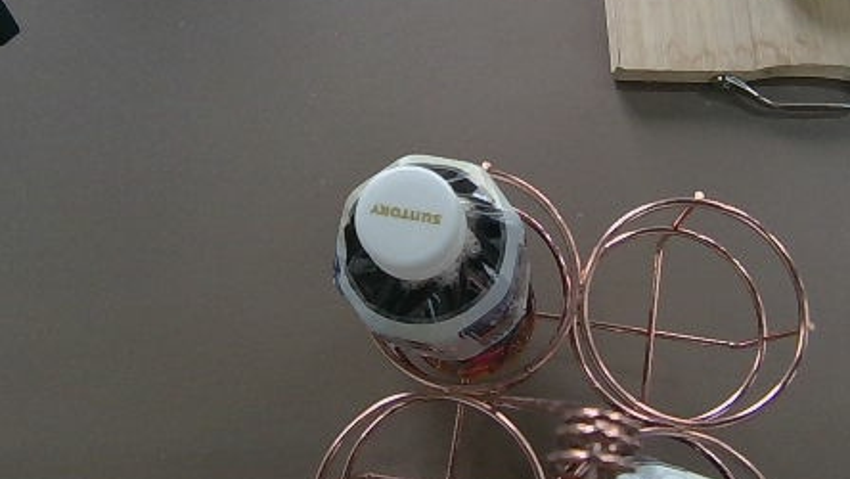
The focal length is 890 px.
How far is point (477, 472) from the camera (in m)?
0.439
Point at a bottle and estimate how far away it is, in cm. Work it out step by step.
Position in the image: (431, 244)
Endpoints: (366, 322), (515, 212)
Size in pixels = sqrt((515 - 366)^2 + (322 - 212)^2) = 185 px
Real size: about 6.5 cm
Depth = focal length * real size / size in pixels = 890 * 6.5 / 185 = 31.3 cm
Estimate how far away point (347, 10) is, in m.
0.529
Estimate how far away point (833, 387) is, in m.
0.475
